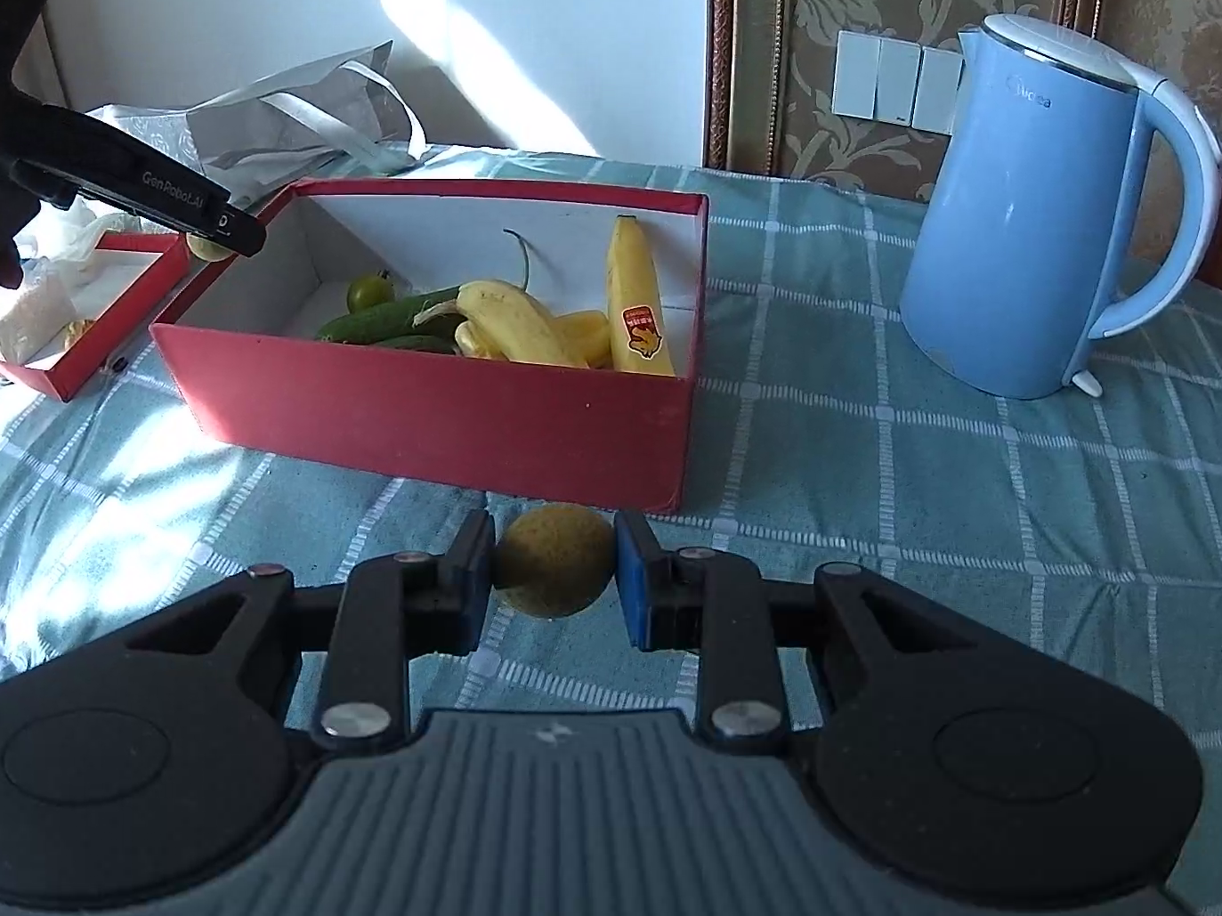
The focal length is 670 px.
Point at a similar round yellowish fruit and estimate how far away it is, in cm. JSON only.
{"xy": [557, 561], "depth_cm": 12.9}
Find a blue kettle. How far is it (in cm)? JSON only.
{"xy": [1040, 218], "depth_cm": 30.9}
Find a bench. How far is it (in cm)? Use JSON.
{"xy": [960, 530], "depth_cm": 30.8}
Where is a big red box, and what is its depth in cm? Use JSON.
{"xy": [426, 396], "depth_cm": 31.4}
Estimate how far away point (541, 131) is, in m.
0.836
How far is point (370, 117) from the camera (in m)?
0.797
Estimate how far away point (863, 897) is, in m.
0.033
